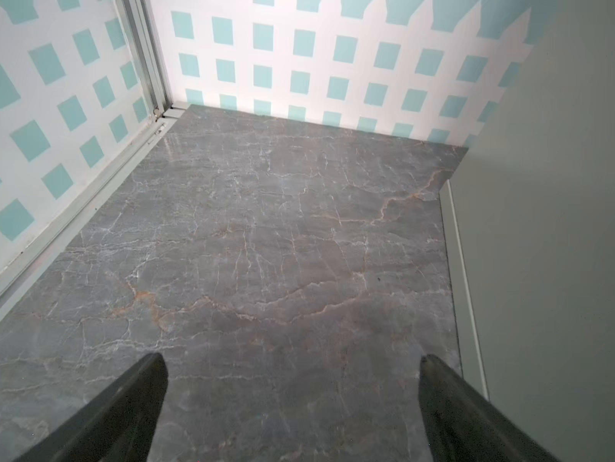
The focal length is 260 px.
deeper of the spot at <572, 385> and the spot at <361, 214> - the spot at <361, 214>
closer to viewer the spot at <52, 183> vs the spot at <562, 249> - the spot at <562, 249>
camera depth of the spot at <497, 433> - 66 millimetres
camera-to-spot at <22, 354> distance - 163 millimetres
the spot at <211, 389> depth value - 168 millimetres
